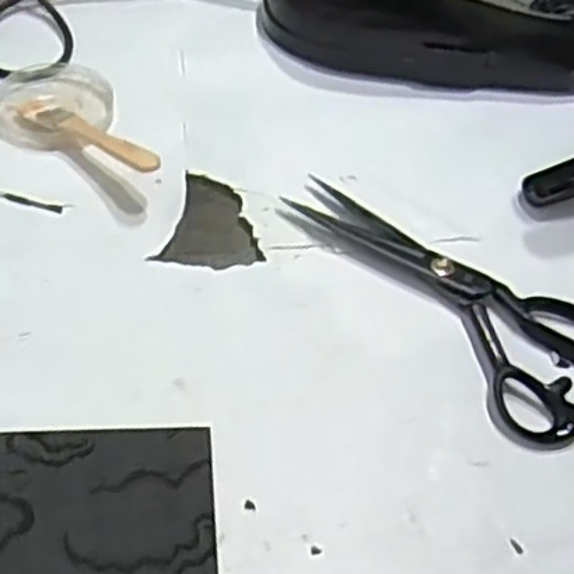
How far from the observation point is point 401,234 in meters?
0.574

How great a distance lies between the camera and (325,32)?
2.341ft

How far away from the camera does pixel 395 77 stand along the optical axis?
2.321 feet

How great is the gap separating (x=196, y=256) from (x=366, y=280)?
0.367ft

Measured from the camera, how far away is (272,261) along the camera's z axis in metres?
0.558

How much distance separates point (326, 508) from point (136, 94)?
14.25 inches

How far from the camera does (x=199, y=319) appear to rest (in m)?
0.519

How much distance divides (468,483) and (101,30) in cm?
47.2

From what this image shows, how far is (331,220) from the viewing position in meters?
0.581

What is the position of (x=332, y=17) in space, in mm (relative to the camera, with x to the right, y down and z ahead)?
(38, -224, 711)

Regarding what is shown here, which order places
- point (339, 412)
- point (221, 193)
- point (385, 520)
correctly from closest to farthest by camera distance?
point (385, 520) < point (339, 412) < point (221, 193)

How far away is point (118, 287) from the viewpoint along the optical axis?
0.526 metres

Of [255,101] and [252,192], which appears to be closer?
[252,192]

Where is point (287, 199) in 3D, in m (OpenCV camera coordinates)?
(0.000, -0.061, 0.591)

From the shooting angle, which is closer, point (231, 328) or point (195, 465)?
point (195, 465)

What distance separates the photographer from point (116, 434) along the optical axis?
456 mm

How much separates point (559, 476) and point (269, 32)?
1.449 feet

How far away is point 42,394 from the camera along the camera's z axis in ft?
1.534

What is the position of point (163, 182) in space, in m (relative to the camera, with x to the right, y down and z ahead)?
(-0.087, -0.073, 0.596)

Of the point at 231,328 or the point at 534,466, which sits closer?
the point at 534,466

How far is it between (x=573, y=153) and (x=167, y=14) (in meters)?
0.354

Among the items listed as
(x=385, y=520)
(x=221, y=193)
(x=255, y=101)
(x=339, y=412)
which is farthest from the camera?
(x=255, y=101)

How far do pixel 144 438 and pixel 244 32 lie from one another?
1.316 feet
